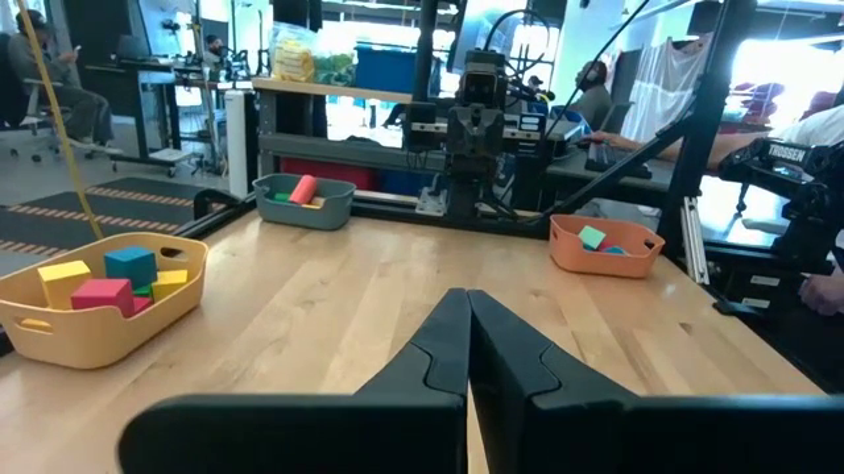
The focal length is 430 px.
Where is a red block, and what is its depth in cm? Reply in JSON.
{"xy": [141, 302], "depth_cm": 37.8}
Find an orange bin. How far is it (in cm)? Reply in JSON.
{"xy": [631, 236], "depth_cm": 68.7}
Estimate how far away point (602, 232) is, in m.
0.699
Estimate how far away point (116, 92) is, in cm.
364.2
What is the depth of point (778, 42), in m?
3.747
